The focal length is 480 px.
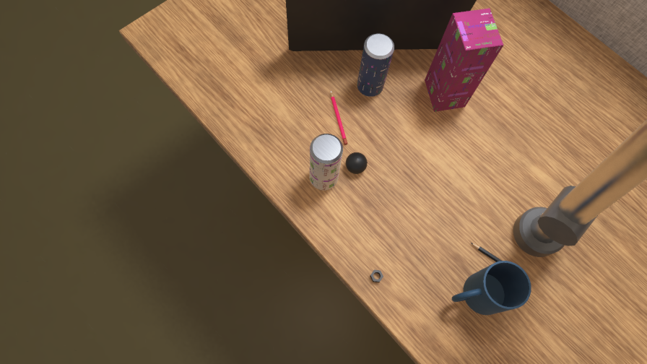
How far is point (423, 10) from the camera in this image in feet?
2.786

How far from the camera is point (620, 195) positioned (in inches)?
24.22

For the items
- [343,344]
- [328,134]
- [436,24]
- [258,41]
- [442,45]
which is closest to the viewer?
[328,134]

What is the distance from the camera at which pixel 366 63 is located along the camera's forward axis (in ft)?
2.803

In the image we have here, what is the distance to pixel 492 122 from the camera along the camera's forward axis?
0.938m

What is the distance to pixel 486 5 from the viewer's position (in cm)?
103.7

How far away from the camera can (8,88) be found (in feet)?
6.161

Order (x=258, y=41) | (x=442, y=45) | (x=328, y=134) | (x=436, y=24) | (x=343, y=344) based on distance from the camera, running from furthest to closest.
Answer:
(x=343, y=344) > (x=258, y=41) > (x=436, y=24) > (x=442, y=45) > (x=328, y=134)

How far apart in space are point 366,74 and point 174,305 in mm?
1117

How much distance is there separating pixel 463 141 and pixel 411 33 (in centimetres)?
23.0

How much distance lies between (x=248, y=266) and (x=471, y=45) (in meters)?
1.153

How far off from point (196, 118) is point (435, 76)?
463 millimetres

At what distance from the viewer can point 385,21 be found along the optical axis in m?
0.880

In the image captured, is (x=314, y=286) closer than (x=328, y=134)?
No

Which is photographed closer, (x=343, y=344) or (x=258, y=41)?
(x=258, y=41)

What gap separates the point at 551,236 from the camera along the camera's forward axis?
2.502ft

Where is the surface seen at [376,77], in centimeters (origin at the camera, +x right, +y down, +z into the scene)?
(9.7, -19.2, 88.0)

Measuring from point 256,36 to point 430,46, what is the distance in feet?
1.174

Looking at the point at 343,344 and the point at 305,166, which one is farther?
the point at 343,344

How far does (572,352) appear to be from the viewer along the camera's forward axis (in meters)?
0.792

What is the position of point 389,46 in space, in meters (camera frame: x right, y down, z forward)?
(0.115, -0.235, 0.831)

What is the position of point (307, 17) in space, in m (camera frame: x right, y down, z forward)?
(-0.029, -0.294, 0.858)

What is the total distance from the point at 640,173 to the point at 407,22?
48.5 cm
